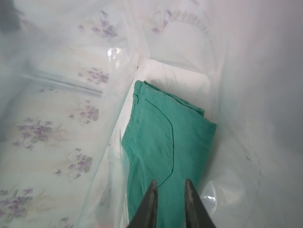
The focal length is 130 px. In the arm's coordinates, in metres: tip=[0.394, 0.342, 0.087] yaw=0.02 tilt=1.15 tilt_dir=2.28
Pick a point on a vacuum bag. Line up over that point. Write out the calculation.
Vacuum bag: at (231, 168)
Going straight down, the gripper lands at: (228, 178)
Offset right in the image ~ 0.005 m
Offset up in the image ~ 0.010 m
Image right, in the arm's axes = (cos(yaw), sin(yaw)) = (cos(0.02), sin(0.02)) = (1.000, 0.020)
Image up, in the arm's axes = (-sin(yaw), cos(yaw)) = (-0.020, 1.000)
Move = offset right * image right + offset up * image up = 0.005 * (1.000, 0.020) + 0.010 * (-0.020, 1.000) = (0.005, 0.010) m
Goal = tip + move = (0.394, 0.342) + (0.005, 0.010) = (0.399, 0.352) m
Length of the move = sqrt(0.005**2 + 0.010**2) = 0.011 m
Lined up before the move (within 0.02 m)? 0.011 < 0.02, so yes
